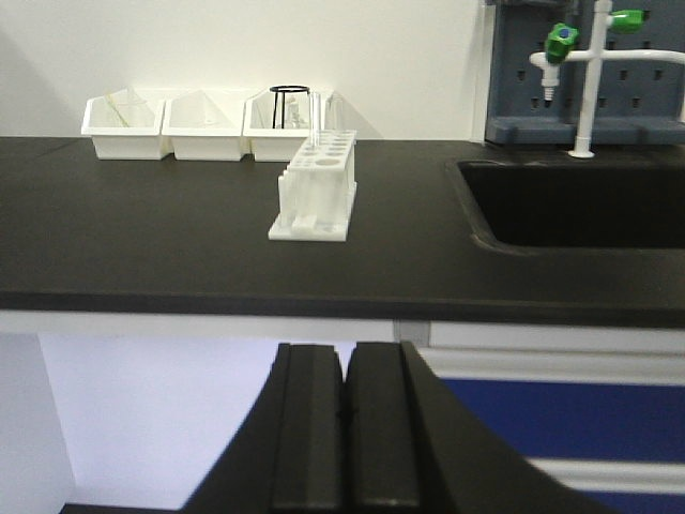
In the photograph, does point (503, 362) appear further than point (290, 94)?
No

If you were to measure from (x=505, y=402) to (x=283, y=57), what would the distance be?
883mm

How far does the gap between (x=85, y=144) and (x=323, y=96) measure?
54.8 centimetres

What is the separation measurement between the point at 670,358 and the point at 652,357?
0.018 meters

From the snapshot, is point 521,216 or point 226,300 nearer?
point 226,300

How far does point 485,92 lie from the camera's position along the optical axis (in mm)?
1159

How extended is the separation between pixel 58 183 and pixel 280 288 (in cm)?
56.9

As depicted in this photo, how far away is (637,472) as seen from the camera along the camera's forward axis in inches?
23.78

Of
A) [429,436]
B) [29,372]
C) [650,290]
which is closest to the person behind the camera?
[429,436]

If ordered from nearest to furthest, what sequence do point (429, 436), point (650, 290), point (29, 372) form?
point (429, 436) < point (650, 290) < point (29, 372)

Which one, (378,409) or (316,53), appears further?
(316,53)

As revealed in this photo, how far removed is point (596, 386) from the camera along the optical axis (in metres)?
0.567

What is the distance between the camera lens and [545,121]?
3.702 feet

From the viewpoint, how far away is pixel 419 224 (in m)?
0.717

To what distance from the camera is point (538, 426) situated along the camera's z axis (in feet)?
1.938

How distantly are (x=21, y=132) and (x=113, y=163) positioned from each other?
422 mm

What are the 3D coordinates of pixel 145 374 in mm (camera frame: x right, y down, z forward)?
(-379, 260, 1030)

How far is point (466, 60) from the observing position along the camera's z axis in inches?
45.21

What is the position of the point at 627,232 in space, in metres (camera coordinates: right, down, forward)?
(0.551, -0.013, 1.028)

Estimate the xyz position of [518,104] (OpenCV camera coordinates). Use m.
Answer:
(0.381, -0.292, 1.146)

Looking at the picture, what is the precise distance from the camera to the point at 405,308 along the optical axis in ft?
1.752

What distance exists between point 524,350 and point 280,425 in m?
0.513

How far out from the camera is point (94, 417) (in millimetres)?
1077
